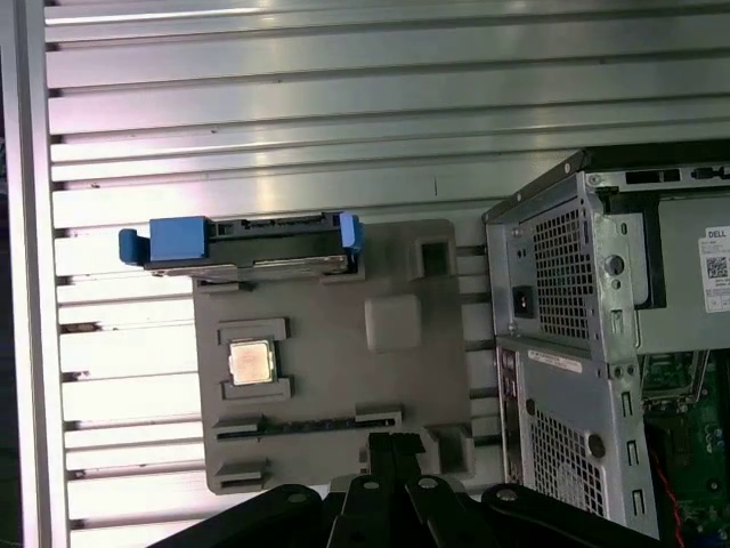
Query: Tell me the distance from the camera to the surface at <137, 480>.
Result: 14.5in
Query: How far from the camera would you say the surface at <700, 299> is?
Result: 8.8in
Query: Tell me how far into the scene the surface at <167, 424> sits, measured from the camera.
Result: 14.6in
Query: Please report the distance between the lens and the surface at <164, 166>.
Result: 14.9in
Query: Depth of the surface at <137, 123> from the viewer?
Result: 14.9in
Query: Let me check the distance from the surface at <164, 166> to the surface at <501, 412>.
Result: 13.6in
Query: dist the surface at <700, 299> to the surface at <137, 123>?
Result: 16.4in
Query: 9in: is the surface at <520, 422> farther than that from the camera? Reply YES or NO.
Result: YES
